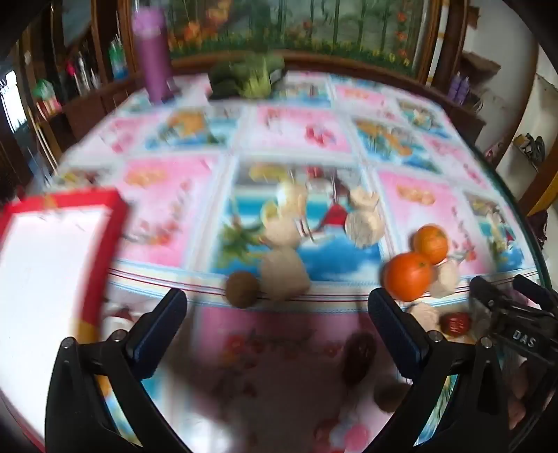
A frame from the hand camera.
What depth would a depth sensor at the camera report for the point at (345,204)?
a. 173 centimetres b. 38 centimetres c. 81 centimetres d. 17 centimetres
d
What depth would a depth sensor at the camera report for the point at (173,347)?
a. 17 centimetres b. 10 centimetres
b
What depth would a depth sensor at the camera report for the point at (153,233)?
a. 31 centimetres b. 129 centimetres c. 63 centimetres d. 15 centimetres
d
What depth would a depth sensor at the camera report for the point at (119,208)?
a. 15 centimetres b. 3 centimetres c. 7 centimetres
a
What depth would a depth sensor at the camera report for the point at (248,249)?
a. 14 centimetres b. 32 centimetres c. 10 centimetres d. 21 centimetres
a
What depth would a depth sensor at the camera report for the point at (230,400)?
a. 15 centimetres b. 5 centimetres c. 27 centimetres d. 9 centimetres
d
